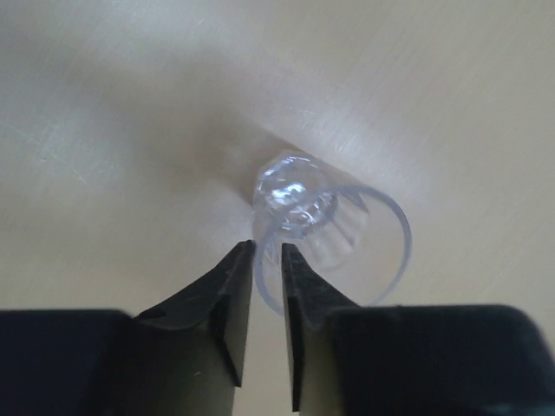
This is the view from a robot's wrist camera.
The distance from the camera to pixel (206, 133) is 17 cm.
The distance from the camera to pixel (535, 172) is 24 cm.
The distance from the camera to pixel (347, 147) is 19 cm.
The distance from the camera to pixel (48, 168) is 16 cm.
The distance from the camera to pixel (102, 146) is 16 cm.
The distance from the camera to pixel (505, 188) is 24 cm.
